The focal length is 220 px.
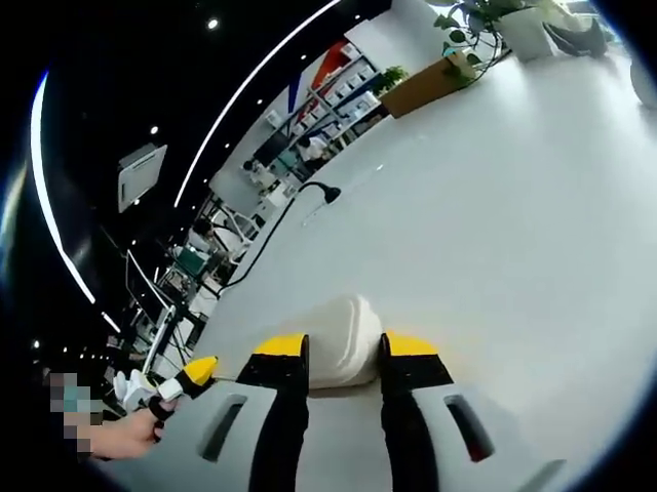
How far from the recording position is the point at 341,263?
0.245m

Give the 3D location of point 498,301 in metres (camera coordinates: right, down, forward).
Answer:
(0.087, 0.034, 0.091)

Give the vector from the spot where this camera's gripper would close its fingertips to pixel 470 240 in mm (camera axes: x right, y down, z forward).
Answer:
(83, -54, 7)

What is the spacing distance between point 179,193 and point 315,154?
3640 mm

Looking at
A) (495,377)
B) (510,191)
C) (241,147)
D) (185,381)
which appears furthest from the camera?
(241,147)

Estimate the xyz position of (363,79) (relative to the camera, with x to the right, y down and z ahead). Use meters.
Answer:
(0.548, -3.528, 3.817)

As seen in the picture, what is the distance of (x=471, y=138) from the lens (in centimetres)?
21.8

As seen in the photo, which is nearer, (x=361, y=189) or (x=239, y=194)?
(x=361, y=189)

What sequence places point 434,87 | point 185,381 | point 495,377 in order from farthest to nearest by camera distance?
point 434,87, point 185,381, point 495,377

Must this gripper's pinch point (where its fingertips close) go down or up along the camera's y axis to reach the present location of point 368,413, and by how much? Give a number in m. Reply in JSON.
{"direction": "down", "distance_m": 0.048}

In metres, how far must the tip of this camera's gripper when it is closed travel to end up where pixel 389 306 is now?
0.036

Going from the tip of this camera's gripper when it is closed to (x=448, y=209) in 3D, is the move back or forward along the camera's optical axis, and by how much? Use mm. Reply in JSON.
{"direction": "forward", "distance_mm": 46}

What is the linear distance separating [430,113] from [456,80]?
144 millimetres

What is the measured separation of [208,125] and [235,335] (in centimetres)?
493.0

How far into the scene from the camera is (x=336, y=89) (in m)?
4.169

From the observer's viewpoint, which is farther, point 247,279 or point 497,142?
point 247,279

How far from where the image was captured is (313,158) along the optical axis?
4.009m

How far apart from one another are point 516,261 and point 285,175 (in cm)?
445.0

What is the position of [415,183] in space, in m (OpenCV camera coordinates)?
(0.092, -0.067, 0.246)

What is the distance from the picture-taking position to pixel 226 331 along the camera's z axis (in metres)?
0.381

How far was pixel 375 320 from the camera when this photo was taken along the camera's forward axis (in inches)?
4.69

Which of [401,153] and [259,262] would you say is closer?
[401,153]

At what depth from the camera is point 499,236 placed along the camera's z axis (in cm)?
11.6

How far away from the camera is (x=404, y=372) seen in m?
0.070

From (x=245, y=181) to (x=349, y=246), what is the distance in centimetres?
536.9

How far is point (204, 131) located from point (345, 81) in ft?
10.944

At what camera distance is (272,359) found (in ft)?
0.269
